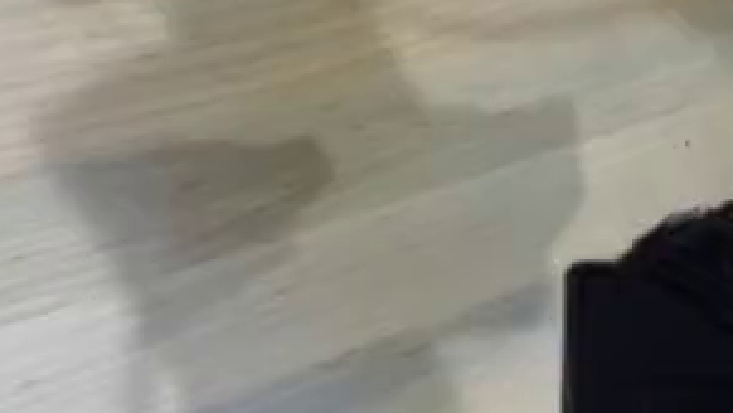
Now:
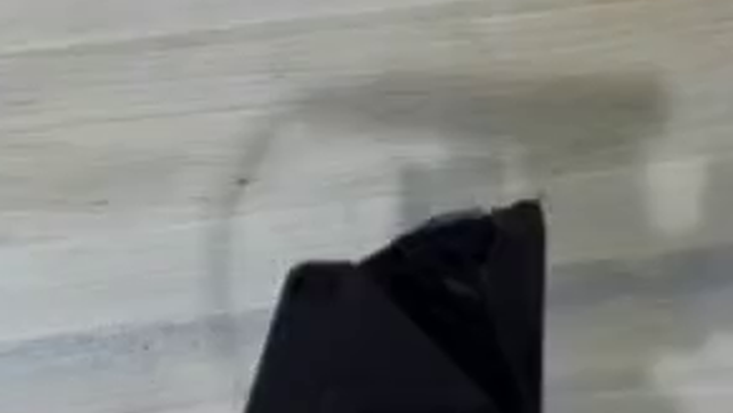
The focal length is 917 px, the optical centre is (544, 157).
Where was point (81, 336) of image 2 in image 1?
out of view
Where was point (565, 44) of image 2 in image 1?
[285, 26]
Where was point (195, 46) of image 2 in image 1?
out of view
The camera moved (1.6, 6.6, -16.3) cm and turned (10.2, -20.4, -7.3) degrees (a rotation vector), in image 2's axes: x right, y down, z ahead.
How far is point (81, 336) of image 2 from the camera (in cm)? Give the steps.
Same point in image 1: out of view, so can't triangulate
Estimated depth ≈ 44.6 cm
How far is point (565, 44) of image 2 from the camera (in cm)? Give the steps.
Same point in image 1: (285, 26)
Lens distortion: small
With the camera's turn undone = (285, 26) rotated by (-10.2, 20.4, 7.3) degrees = (627, 183)
Shift in y = 183 − 44 = 139 px
Pixels from centre = 183 − 157 = 26 px
Depth = (focal length × move down − pixels from centre × move ahead) ÷ shift = (917 × 6.6 − 26 × (-16.3)) ÷ 139 = (6052.2 − (-423.8)) ÷ 139 = 6476 ÷ 139 = 46.6 cm
